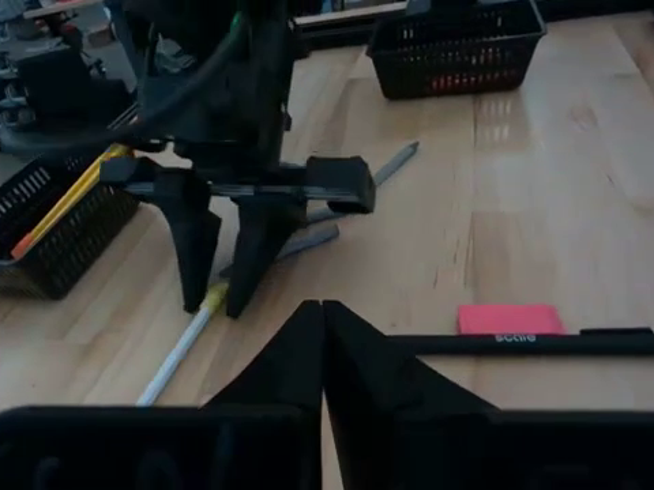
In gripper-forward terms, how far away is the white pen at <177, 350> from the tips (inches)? approx. 5.1 in
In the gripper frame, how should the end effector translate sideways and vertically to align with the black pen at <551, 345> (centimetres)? 11.6 cm to the right, 6.0 cm down
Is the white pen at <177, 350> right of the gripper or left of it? left
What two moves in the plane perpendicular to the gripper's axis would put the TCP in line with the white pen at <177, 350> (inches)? 3.0 in to the left, 3.6 in down
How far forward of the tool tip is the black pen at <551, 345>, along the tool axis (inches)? approx. 3.4 in
